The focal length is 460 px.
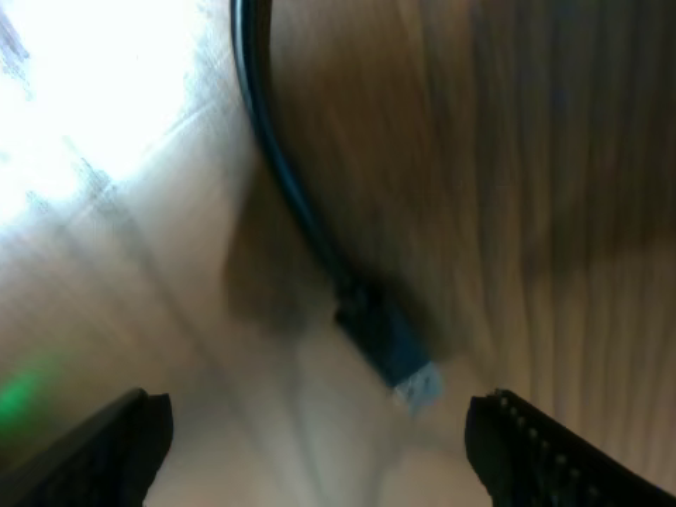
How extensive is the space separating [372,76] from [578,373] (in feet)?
0.36

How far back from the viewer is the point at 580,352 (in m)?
0.14

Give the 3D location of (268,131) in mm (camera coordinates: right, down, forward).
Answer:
(-14, -24, 91)

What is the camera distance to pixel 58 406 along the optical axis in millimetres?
144

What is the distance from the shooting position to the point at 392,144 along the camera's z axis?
3.69 inches

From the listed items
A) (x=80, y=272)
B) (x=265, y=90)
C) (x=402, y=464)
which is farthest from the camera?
(x=402, y=464)

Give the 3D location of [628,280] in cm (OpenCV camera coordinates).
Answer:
(7.4, 0.7, 11.8)

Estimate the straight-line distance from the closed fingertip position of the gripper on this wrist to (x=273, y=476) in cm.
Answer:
9.7

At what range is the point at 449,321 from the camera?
0.12 meters

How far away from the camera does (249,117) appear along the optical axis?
89 millimetres

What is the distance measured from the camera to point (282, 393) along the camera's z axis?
0.14m

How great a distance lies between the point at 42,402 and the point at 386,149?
135 millimetres

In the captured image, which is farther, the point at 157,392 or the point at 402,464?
the point at 402,464

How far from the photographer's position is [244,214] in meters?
0.10

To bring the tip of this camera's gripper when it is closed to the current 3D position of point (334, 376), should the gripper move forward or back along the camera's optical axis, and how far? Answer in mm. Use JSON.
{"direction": "forward", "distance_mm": 43}

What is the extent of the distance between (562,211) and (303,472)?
13.1cm

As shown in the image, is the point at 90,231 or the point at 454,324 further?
the point at 454,324

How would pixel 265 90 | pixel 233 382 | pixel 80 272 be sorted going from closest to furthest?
pixel 265 90, pixel 80 272, pixel 233 382

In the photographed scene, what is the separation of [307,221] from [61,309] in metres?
0.07

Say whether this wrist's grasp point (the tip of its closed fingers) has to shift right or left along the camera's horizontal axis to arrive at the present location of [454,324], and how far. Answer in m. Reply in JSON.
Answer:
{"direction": "right", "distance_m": 0.036}

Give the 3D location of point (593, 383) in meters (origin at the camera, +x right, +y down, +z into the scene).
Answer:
(0.079, 0.040, 0.144)

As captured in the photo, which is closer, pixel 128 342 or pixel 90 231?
pixel 90 231

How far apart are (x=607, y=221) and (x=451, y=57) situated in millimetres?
55

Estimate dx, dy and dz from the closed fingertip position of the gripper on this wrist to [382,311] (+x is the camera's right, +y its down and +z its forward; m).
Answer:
(0.016, -0.019, 0.024)

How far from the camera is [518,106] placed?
0.09m

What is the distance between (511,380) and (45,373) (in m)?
0.14

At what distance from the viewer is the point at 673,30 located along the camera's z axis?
3.25 inches
